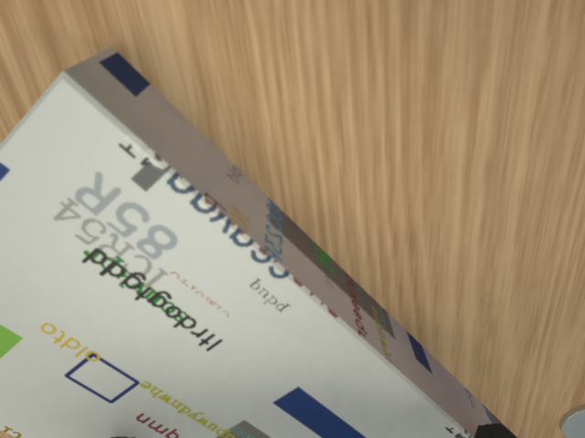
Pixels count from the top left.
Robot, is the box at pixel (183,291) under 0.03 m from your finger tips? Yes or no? No
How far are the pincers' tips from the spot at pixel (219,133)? 0.084 m in a straight line.
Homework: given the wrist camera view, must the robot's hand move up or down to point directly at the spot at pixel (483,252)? Up, in the camera frame.
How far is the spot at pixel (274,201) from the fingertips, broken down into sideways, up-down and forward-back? Roughly 0.008 m to the left, 0.059 m up and 0.024 m forward.
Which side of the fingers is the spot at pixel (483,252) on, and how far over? It comes to 0.049 m to the right.
